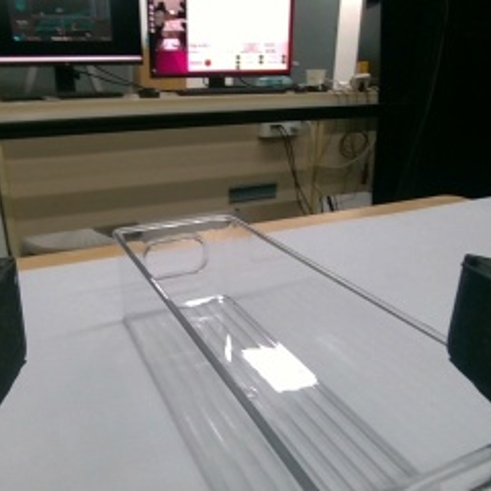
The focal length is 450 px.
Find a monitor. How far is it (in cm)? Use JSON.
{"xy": [217, 39], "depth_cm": 180.7}
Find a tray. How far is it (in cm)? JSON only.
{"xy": [320, 397], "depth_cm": 26.3}
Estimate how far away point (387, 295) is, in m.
0.387
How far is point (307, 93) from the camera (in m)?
1.677
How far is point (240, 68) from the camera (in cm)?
186.4
